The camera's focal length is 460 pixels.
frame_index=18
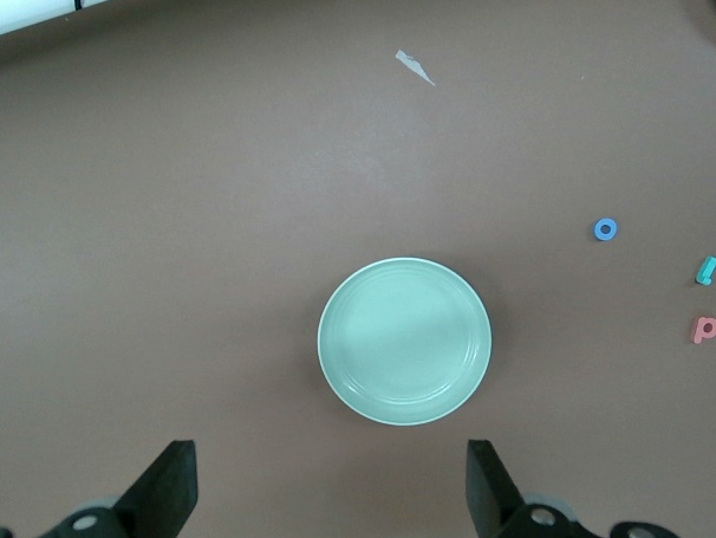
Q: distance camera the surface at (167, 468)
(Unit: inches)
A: 5.0 inches from the camera.
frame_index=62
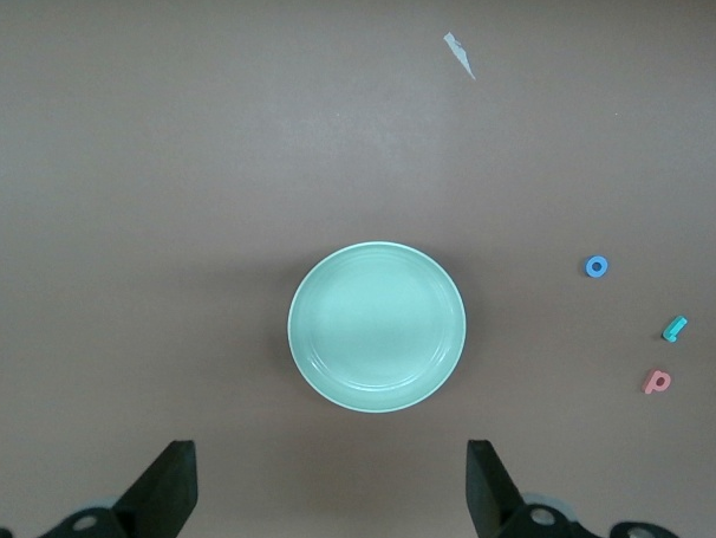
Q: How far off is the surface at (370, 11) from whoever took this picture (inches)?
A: Estimated at 18.9 inches.
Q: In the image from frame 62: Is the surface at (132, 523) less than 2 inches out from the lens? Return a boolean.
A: false
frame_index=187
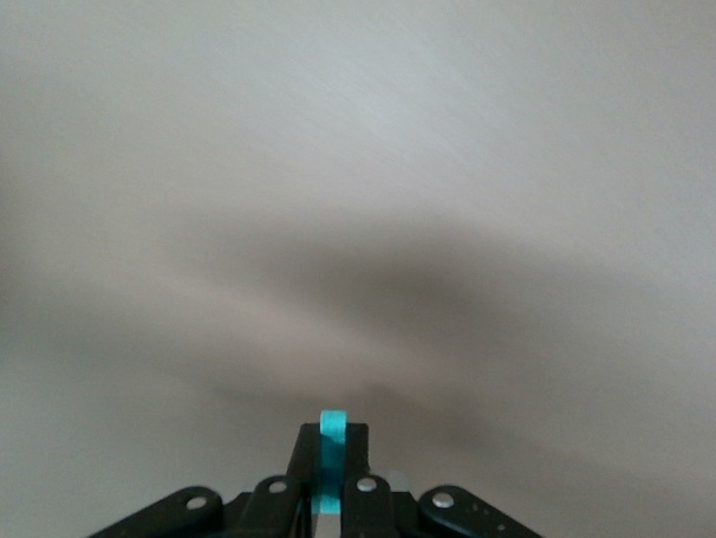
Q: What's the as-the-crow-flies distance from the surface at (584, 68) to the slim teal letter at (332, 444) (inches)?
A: My estimate is 6.6 inches.
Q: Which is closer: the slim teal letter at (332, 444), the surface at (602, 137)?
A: The slim teal letter at (332, 444), I think.
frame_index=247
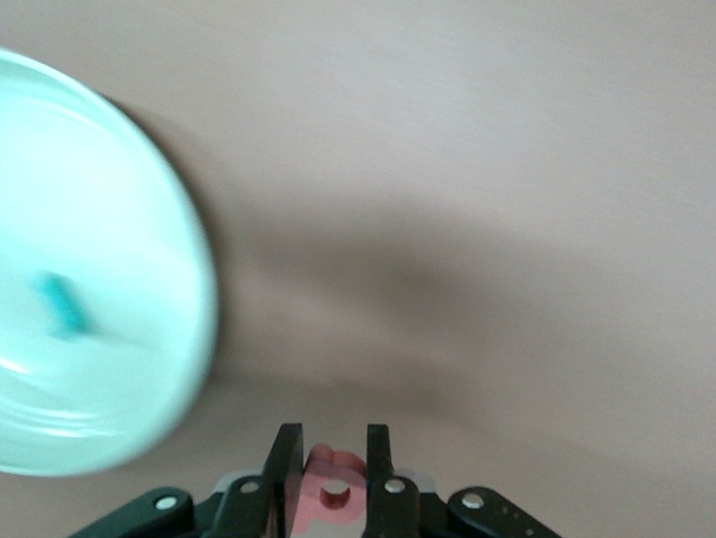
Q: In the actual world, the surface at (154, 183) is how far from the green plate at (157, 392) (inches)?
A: Approximately 4.0 inches.
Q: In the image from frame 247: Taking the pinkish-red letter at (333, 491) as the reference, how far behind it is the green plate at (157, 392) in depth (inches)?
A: Just about 2.7 inches.
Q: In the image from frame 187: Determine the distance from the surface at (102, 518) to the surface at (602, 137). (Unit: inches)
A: ~11.9 inches
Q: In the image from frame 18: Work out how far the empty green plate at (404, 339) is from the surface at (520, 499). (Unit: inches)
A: Best guess: 16.9 inches.
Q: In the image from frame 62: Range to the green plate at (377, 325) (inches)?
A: Depth: 20.9 inches.
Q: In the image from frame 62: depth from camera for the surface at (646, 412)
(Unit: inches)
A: About 22.1 inches from the camera.
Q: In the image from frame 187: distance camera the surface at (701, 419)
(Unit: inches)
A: The surface at (701, 419) sits about 7.9 inches away.
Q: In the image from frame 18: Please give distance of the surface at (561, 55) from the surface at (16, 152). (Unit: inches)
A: Around 25.0 inches.
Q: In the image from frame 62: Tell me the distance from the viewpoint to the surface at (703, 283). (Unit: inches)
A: It's 21.0 inches away.
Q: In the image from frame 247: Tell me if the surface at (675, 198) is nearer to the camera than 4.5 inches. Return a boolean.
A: false
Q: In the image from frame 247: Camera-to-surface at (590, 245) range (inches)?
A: The surface at (590, 245) sits about 8.0 inches away.
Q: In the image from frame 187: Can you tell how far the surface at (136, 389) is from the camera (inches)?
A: The surface at (136, 389) sits about 8.7 inches away.
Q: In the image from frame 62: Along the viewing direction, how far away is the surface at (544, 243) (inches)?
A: The surface at (544, 243) sits about 20.6 inches away.
